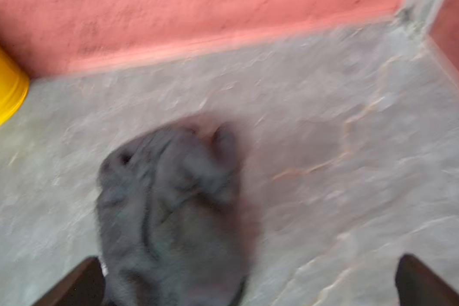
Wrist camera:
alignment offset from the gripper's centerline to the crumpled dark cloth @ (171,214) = 0.07 metres left, 0.09 metres down
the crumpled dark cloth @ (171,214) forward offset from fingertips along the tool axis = 0.12 metres
